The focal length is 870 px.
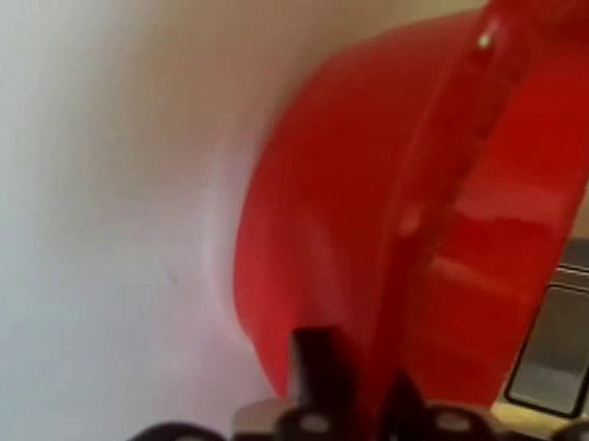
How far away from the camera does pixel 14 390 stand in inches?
5.49

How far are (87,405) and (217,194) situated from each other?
0.055 m

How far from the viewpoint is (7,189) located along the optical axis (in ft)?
0.428

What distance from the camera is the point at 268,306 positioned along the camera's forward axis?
18.2 centimetres

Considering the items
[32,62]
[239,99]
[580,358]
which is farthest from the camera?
[580,358]

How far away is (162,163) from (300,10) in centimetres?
6.3

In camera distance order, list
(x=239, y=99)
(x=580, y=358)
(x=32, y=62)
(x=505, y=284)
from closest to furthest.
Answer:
(x=32, y=62)
(x=239, y=99)
(x=505, y=284)
(x=580, y=358)

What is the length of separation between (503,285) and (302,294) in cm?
11.1

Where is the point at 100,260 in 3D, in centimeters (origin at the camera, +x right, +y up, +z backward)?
(-3.5, -0.7, -15.5)

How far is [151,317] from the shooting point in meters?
0.174

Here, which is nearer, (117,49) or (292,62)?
(117,49)

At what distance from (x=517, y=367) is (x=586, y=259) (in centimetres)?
6.7

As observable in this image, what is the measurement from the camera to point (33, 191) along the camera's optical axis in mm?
136

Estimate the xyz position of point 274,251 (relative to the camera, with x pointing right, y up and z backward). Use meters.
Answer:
(-0.004, -0.006, -0.179)

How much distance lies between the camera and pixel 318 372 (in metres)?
0.147

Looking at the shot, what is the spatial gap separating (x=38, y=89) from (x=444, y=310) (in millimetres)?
153

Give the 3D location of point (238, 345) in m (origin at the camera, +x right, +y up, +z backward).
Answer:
(-0.014, -0.031, -0.212)

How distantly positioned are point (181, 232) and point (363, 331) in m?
0.049

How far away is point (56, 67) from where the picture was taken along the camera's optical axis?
136 millimetres

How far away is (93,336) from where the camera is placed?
157 mm

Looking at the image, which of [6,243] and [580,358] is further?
[580,358]

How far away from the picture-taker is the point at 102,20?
0.475ft

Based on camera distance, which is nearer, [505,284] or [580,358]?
[505,284]
